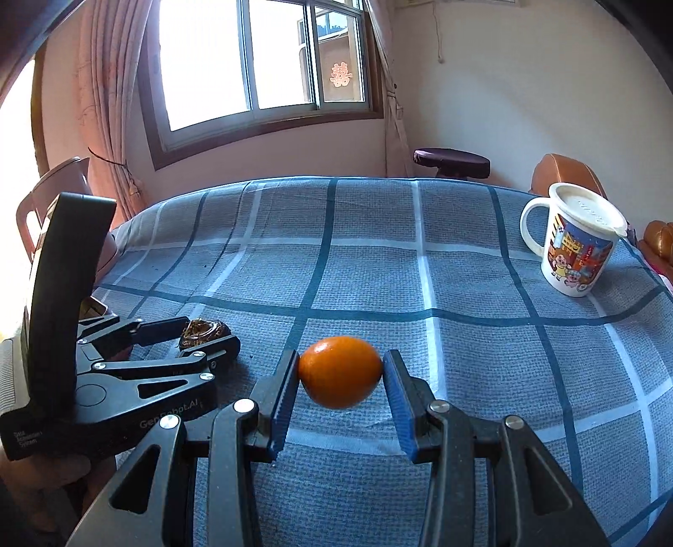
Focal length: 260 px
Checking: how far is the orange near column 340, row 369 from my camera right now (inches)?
Close to 4.1 in.

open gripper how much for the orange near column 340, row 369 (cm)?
I'd estimate 3.6 cm.

